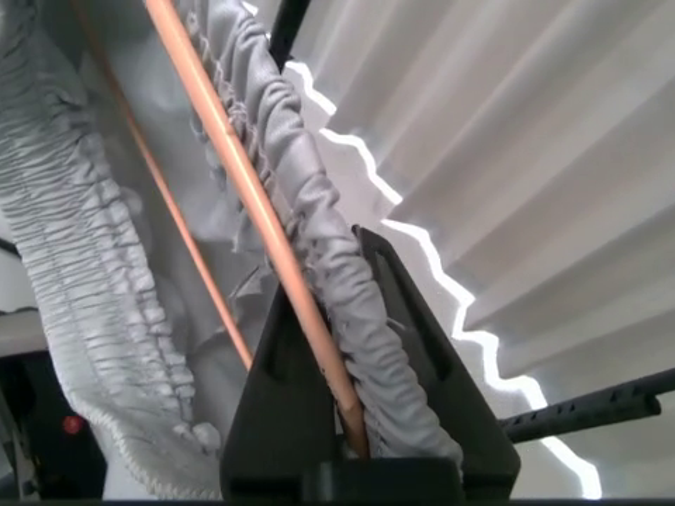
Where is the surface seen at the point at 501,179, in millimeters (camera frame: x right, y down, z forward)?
(436, -198, 1259)

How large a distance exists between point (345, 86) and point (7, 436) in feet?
4.654

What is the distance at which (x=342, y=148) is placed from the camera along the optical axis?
1.616 m

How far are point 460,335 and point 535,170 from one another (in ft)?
1.705

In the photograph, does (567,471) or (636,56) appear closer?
(636,56)

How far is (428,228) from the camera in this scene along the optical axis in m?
1.507

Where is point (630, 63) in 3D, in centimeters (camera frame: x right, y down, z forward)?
(58.9, -38.2, 95.8)

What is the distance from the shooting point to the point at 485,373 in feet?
4.526

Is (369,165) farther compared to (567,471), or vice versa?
(369,165)

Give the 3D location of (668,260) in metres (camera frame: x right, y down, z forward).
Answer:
(0.700, 0.016, 1.014)

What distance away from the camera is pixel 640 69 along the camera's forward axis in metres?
0.949

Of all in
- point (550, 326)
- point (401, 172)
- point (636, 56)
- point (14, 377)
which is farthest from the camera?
point (401, 172)

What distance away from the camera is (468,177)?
4.374 ft

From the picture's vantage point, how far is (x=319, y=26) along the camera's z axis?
1.594 metres

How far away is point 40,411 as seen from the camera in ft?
2.213

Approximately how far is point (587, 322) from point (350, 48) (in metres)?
1.081

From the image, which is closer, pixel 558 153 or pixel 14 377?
pixel 14 377

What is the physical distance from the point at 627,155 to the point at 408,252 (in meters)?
0.646

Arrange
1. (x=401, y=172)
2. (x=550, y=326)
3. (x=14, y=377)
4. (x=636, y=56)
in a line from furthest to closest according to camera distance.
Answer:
(x=401, y=172)
(x=550, y=326)
(x=636, y=56)
(x=14, y=377)

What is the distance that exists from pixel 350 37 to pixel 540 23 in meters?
0.631

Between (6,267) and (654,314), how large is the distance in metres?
1.471

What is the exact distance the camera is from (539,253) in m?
1.237

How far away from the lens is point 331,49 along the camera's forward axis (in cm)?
158.4
